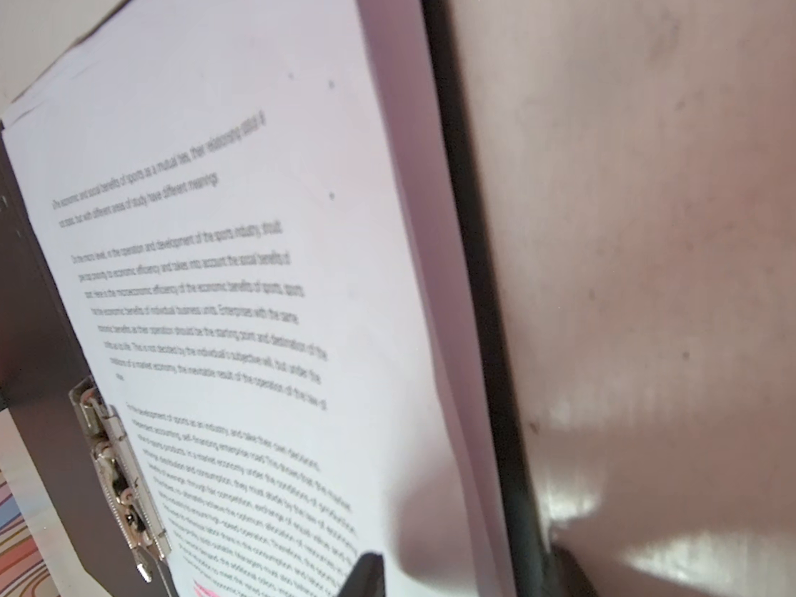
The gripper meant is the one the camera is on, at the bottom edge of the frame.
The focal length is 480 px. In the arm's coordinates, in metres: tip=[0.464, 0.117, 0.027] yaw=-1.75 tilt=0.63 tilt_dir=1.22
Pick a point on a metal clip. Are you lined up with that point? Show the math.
Metal clip: at (109, 444)
Going straight down, the gripper lands at: (471, 557)
Gap right in the image ≈ -0.200 m
Gap up in the image ≈ -0.058 m, ignoring height (the point only appears above the landing spot because of the viewpoint)
Image right, in the arm's axes = (cos(yaw), sin(yaw)) = (cos(-1.75), sin(-1.75)) = (-0.178, -0.984)
Image up, in the arm's axes = (-sin(yaw), cos(yaw)) = (0.984, -0.178)
Move = gap right · image right + gap up · image up = -0.200 · (-0.178, -0.984) + (-0.058) · (0.984, -0.178) = (-0.021, 0.207) m
Goal = tip + move = (0.464, 0.117) + (-0.021, 0.207) = (0.443, 0.324) m
Distance to move = √((-0.021)² + 0.207²) = 0.208 m
Lined up (within 0.02 m)? 0.208 ≥ 0.02, so no
